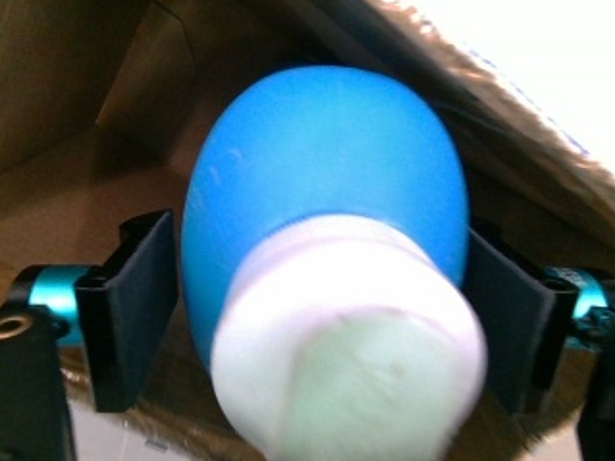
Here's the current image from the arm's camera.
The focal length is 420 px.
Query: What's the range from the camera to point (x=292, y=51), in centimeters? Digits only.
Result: 21.0
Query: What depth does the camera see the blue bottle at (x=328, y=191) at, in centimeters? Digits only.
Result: 6.7
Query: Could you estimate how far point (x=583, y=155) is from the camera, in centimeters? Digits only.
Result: 7.1
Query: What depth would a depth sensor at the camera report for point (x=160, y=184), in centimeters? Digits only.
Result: 20.0
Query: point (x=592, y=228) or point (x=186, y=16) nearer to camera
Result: point (x=592, y=228)
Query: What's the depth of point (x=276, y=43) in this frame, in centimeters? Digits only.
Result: 20.9
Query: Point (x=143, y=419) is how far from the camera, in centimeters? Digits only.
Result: 7.7
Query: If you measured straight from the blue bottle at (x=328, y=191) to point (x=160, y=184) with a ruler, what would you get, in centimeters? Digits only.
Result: 15.4
